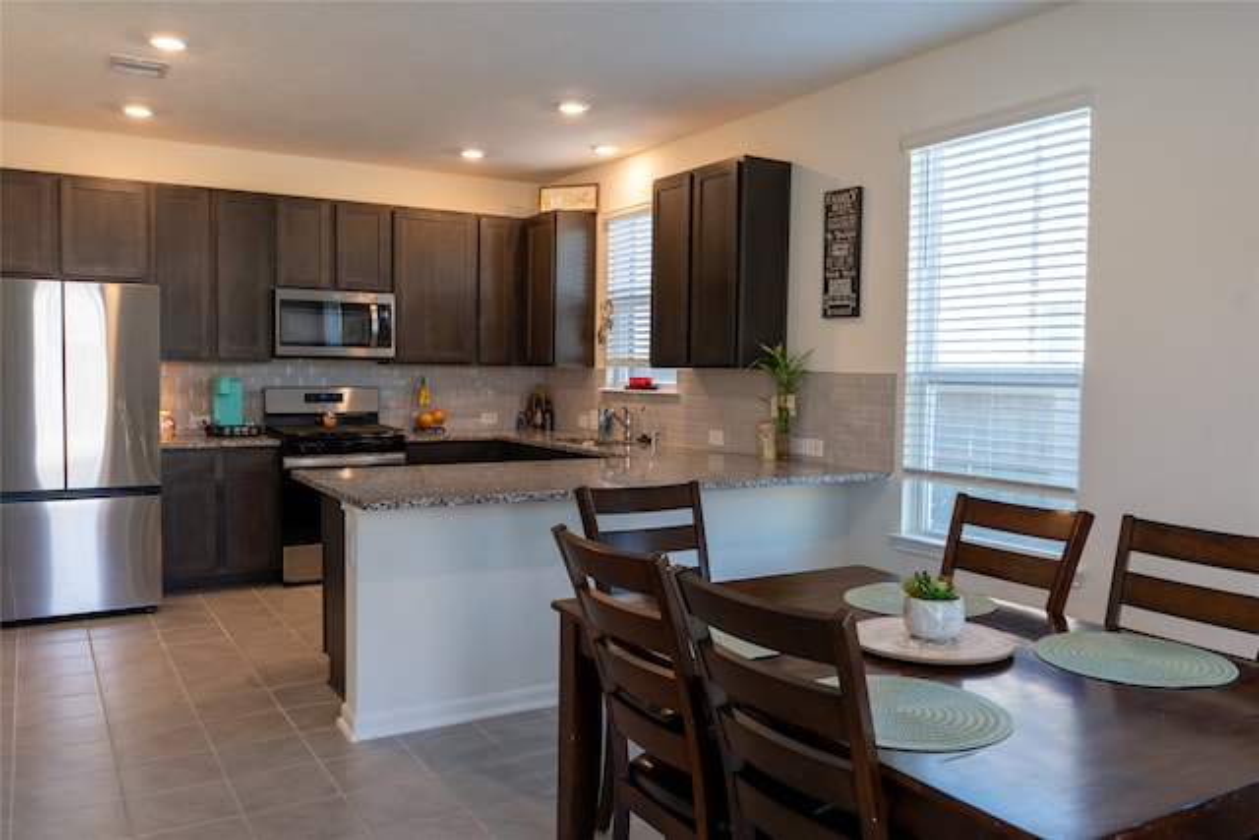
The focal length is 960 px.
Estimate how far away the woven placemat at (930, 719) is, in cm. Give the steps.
Opposite edges: (869, 710), (1013, 726)
True size ≈ 24.3 cm
Size in the image = √((1013 - 869)² + (726 - 710)²) = 145 px
Depth = focal length × true size / size in the image = 960 × 24.3 / 145 = 160.9 cm
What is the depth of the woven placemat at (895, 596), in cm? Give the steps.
Opposite edges: (842, 598), (994, 600)
True size ≈ 37.8 cm
Size in the image = √((994 - 842)² + (600 - 598)²) = 152 px
Depth = focal length × true size / size in the image = 960 × 37.8 / 152 = 238.7 cm
